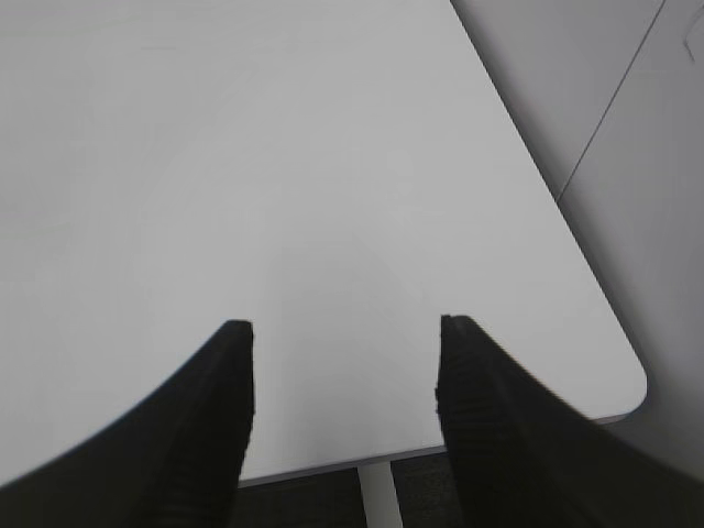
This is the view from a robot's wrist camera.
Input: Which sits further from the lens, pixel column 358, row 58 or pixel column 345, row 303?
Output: Pixel column 358, row 58 is further.
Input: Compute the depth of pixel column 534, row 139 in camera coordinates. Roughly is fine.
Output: Maybe 49 cm.
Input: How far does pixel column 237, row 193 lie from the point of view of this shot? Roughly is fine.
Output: Close to 43 cm.
